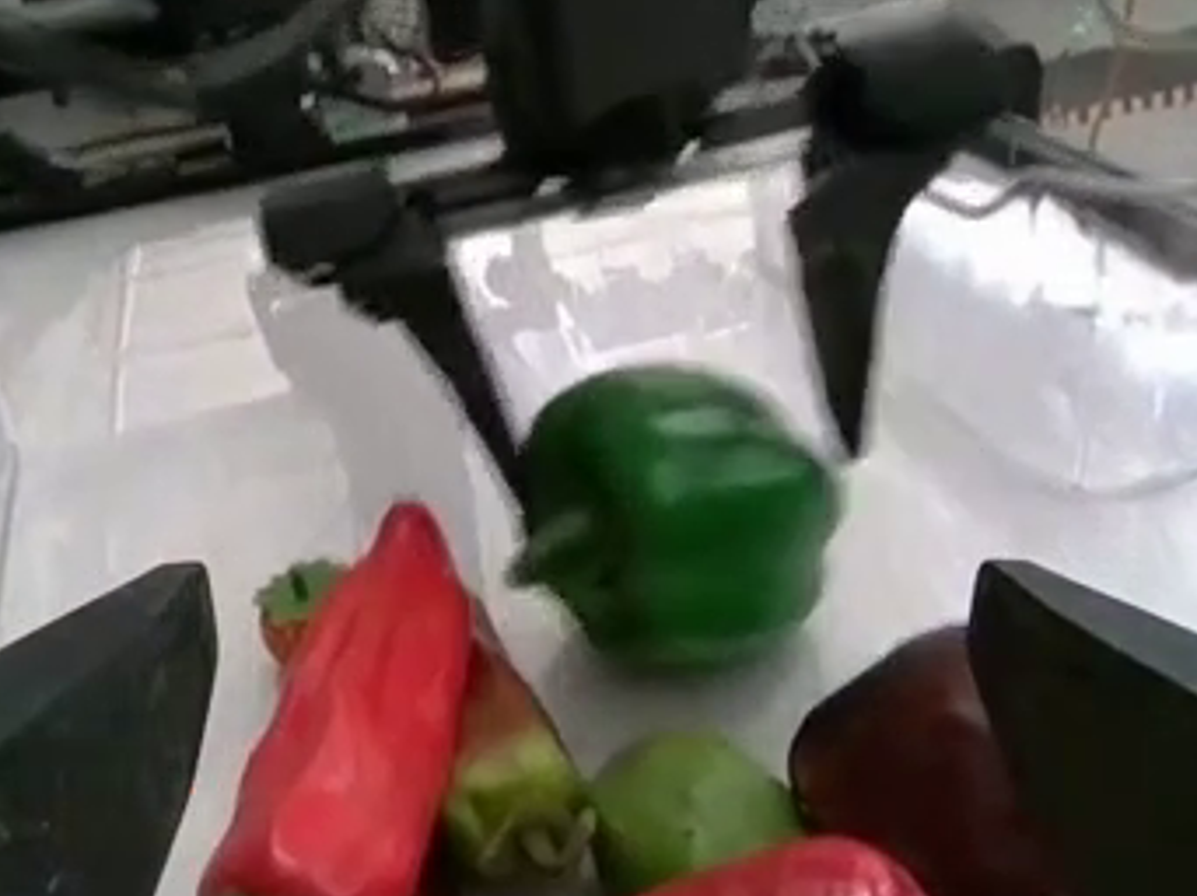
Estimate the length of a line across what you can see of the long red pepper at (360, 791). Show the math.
True size ≈ 3.9 cm
Edges: (256, 750), (435, 820)
Size in pixels = √((435 - 256)² + (820 - 750)²) = 192 px
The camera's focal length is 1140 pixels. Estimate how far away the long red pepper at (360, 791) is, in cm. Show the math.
Depth = focal length × true size / size in pixels = 1140 × 3.9 / 192 = 23.2 cm
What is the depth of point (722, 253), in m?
0.551
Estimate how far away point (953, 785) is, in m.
0.219
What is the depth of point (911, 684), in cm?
23.2
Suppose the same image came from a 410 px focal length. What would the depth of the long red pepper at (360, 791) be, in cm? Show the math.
Depth = focal length × true size / size in pixels = 410 × 3.9 / 192 = 8.3 cm
